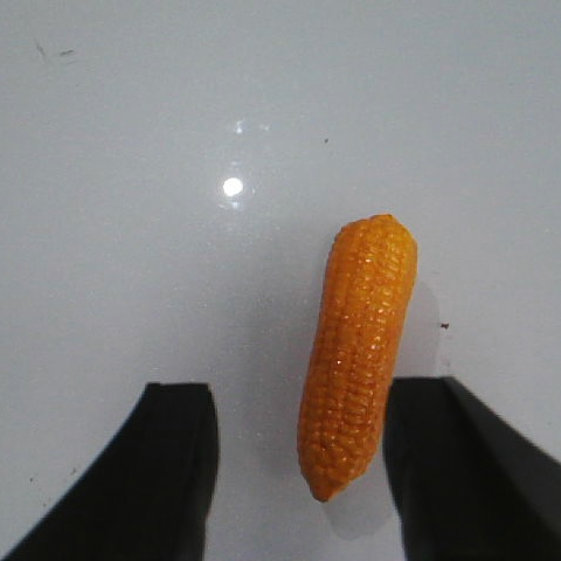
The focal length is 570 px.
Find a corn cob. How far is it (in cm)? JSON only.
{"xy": [369, 275], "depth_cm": 26.7}
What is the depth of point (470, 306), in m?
0.304
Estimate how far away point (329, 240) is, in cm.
32.9
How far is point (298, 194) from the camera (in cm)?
34.2
